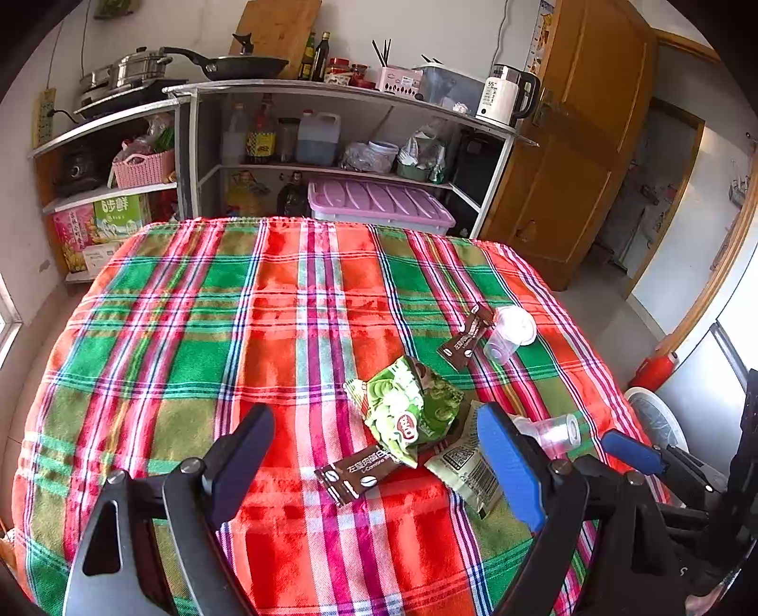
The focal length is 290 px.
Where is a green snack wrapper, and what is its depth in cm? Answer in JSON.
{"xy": [409, 407], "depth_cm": 15.8}
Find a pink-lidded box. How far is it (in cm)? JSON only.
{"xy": [396, 80], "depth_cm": 71.6}
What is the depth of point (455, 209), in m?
1.178
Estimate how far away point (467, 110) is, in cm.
76.4
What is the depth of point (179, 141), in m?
0.553
